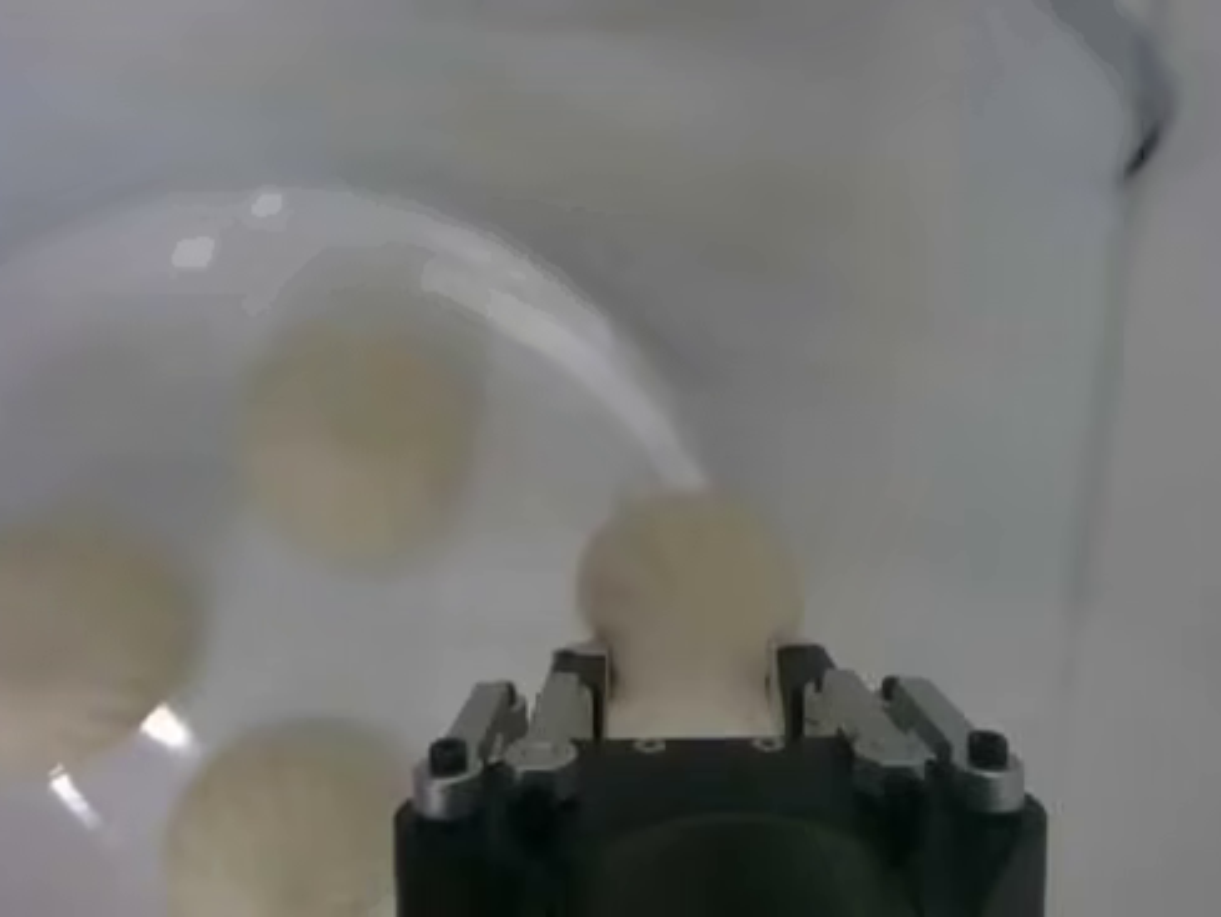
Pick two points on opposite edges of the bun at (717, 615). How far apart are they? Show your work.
Physical size ~ 6.2 cm
Opposite edges: (581, 615), (801, 615)
Size in pixels = 801 - 581 = 220 px
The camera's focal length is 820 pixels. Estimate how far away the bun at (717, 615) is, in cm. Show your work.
Distance from the camera = focal length * physical size / size in pixels = 820 * 6.2 / 220 = 23.1 cm
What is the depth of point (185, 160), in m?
0.293
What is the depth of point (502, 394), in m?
0.317
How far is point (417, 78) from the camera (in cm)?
31.6
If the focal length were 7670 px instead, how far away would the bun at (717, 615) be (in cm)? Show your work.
Distance from the camera = focal length * physical size / size in pixels = 7670 * 6.2 / 220 = 216.2 cm
